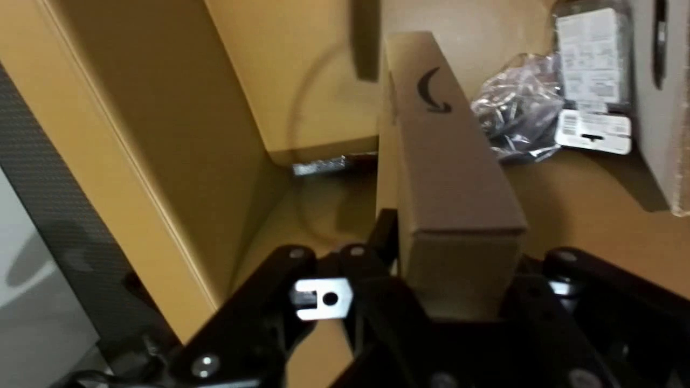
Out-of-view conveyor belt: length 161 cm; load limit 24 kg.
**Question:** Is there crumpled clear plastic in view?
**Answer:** Yes, there is.

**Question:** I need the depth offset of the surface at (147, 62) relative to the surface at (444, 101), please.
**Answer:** 33.9 cm behind.

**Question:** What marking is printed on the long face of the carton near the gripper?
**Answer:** It bears a dark curved arrow resembling a smile.

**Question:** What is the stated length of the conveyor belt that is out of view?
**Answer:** The stated length of the conveyor belt is 161 cm.

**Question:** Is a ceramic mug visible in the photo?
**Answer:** No, it is not.

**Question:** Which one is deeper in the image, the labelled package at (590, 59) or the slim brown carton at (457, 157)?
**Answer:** The labelled package, I'd say.

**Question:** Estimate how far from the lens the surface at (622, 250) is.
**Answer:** Depth: 40.2 cm.

